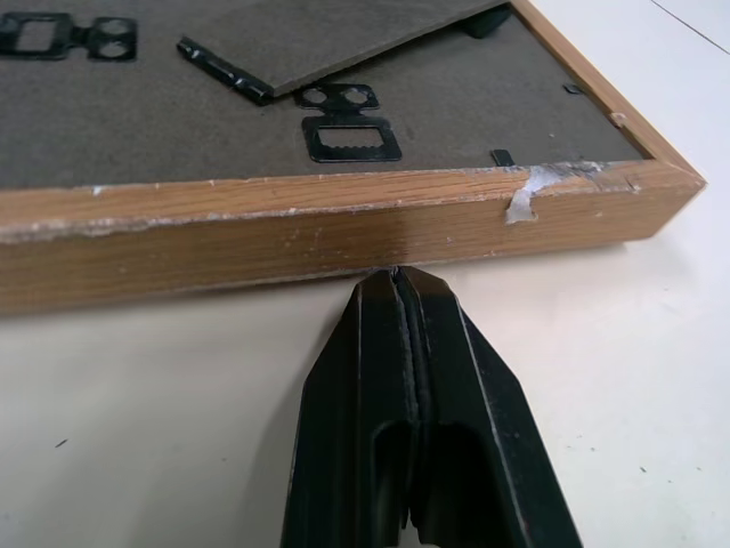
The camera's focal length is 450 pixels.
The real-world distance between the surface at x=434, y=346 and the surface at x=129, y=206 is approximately 5 centimeters.
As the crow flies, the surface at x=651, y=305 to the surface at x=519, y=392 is 8 centimeters.
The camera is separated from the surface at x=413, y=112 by 12 centimeters.
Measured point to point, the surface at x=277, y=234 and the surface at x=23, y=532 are 6 centimeters apart.
